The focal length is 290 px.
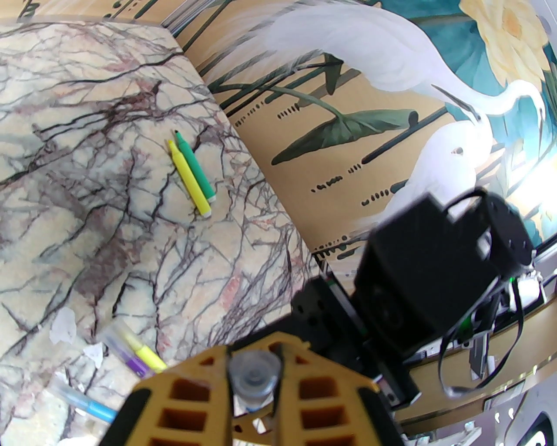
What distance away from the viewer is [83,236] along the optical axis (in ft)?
0.80

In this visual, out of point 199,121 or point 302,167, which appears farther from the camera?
point 302,167

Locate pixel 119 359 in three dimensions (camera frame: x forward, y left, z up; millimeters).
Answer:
(218, 121, -133)

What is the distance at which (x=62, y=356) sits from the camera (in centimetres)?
17.5

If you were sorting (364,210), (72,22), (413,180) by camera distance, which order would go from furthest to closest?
1. (364,210)
2. (413,180)
3. (72,22)

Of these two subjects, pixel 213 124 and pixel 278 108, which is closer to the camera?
pixel 213 124

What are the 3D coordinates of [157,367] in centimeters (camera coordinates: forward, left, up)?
(23.5, 9.0, -14.5)

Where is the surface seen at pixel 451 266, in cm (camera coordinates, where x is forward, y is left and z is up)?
(7.1, -6.0, -1.6)

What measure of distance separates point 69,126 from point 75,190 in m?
0.08

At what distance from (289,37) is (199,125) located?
292mm

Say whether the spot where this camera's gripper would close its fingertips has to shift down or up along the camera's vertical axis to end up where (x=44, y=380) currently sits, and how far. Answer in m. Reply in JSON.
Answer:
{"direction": "down", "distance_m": 0.085}

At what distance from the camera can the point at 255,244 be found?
49.1 centimetres

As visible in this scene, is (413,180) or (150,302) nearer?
(150,302)

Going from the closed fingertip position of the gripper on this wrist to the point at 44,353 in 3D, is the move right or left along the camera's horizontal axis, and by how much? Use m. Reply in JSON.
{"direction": "left", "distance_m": 0.161}

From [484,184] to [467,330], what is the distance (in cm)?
55.6

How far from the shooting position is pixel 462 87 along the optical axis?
0.47 metres

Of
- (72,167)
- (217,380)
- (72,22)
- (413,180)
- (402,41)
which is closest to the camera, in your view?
(217,380)

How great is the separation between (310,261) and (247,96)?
40.6 cm

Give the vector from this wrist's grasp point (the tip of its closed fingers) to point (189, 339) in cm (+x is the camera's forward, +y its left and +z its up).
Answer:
(20.7, 6.5, -9.4)

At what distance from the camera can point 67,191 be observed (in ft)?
0.80

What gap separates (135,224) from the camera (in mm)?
304

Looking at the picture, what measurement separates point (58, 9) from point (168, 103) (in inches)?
10.89

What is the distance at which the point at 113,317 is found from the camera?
235 millimetres

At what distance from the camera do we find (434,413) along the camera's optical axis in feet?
6.43

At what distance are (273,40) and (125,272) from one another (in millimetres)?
554

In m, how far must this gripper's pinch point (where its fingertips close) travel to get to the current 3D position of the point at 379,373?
0.09

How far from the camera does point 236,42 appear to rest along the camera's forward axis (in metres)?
0.58
